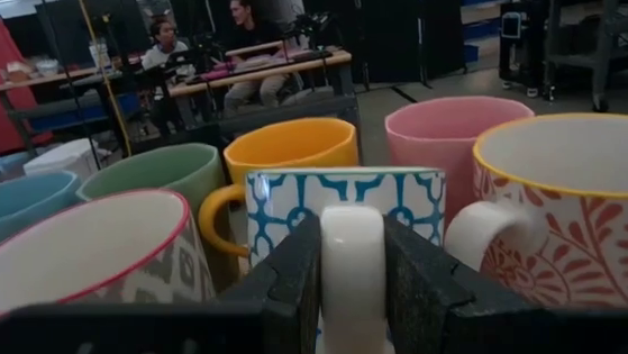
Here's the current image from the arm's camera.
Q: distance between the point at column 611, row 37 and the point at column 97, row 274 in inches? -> about 143 inches
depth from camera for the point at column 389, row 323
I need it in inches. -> about 4 inches
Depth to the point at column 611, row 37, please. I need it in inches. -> about 106 inches
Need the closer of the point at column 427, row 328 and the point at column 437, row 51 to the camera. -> the point at column 427, row 328
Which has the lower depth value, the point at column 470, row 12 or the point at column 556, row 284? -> the point at column 556, row 284
